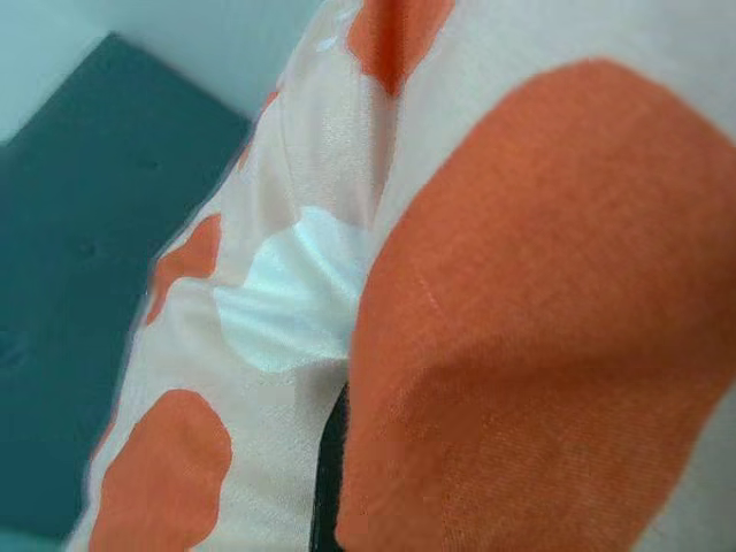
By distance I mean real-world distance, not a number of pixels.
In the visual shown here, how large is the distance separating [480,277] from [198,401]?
0.269ft

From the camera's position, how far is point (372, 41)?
8.9cm

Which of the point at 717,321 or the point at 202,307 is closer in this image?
the point at 717,321

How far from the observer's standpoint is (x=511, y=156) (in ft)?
0.196

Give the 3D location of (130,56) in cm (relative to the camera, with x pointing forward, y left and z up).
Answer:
(97.1, 49.2, 44.8)

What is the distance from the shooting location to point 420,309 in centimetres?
6.1

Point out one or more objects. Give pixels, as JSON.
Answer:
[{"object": "pillow", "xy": [506, 323]}]

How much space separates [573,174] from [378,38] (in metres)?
0.051

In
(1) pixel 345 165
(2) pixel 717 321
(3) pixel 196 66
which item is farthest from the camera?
(3) pixel 196 66

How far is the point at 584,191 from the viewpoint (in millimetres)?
54

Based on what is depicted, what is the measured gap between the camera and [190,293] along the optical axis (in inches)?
5.12

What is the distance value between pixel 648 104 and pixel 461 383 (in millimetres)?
39

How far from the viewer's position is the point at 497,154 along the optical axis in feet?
0.201

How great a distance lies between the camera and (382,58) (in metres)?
0.088

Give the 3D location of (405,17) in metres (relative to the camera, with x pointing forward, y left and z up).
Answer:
(0.082, -0.007, 0.045)

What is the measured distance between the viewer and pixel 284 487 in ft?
0.297

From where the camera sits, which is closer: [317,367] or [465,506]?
[465,506]
